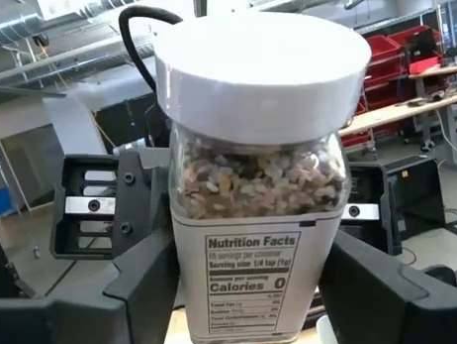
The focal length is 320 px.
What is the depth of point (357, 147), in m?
3.833
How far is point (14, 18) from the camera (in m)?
3.281
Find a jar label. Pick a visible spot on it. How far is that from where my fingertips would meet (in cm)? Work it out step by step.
Where the fingertips would meet: at (246, 234), depth ≈ 10.9 cm
Jar label: at (250, 258), depth ≈ 8.0 cm
Forward = object depth - fingertip depth = 8.0 - 10.9 = -2.9 cm
Right of the fingertips ≈ -0.2 cm
Down from the fingertips ≈ 0.1 cm
Straight-line distance = √(forward² + right² + down²) = √((-2.9)² + (-0.2)² + 0.1²) = 2.9 cm
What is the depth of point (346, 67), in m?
0.058
